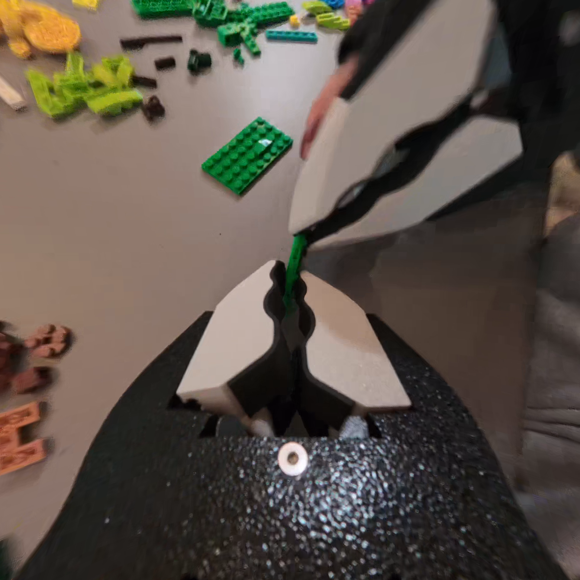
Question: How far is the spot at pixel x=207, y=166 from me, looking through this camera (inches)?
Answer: Around 6 in

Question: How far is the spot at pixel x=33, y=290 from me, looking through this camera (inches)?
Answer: Around 5 in

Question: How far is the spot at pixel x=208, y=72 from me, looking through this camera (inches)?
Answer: Around 8 in

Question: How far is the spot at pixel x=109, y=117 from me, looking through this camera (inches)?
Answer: Around 6 in

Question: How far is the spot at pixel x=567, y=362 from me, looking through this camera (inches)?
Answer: Around 5 in

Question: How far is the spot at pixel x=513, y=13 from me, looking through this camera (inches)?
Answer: Around 3 in

